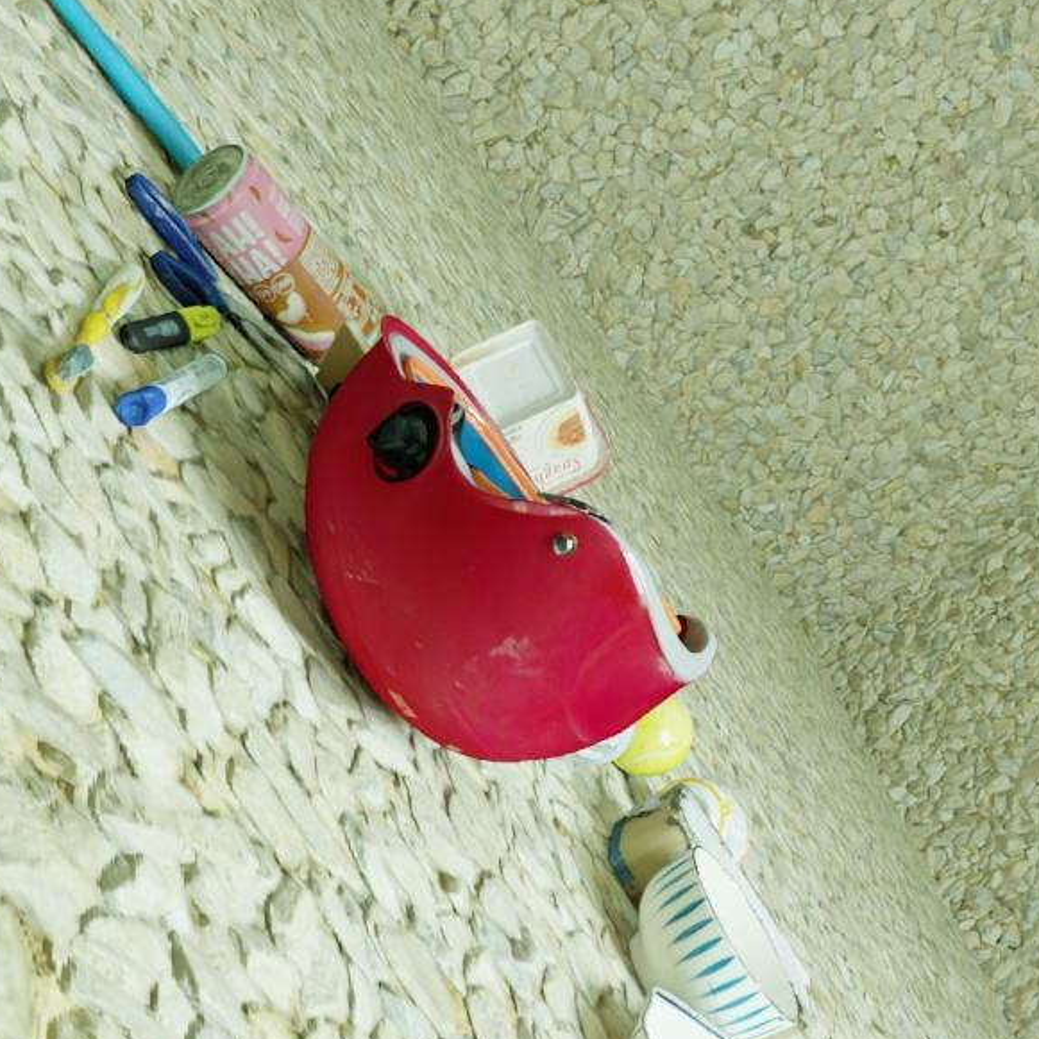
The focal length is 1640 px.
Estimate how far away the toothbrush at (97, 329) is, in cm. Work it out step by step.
Edges: (141, 268), (52, 388)
True size across the line of sight ≈ 6.8 cm
Size in pixels = sqrt((141 - 52)^2 + (388 - 268)^2) = 149 px
Distance from the camera = focal length * true size / size in pixels = 1640 * 6.8 / 149 = 74.8 cm
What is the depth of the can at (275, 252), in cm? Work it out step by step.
Edges: (209, 151), (364, 342)
True size across the line of sight ≈ 15.2 cm
Size in pixels = sqrt((364 - 209)^2 + (342 - 151)^2) = 246 px
Distance from the camera = focal length * true size / size in pixels = 1640 * 15.2 / 246 = 101.3 cm
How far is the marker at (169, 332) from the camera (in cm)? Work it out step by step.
Edges: (121, 341), (223, 316)
True size across the line of sight ≈ 5.3 cm
Size in pixels = sqrt((223 - 121)^2 + (341 - 316)^2) = 105 px
Distance from the camera = focal length * true size / size in pixels = 1640 * 5.3 / 105 = 82.8 cm
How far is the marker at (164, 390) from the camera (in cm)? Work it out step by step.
Edges: (117, 418), (228, 362)
True size across the line of sight ≈ 5.9 cm
Size in pixels = sqrt((228 - 117)^2 + (418 - 362)^2) = 124 px
Distance from the camera = focal length * true size / size in pixels = 1640 * 5.9 / 124 = 78.0 cm
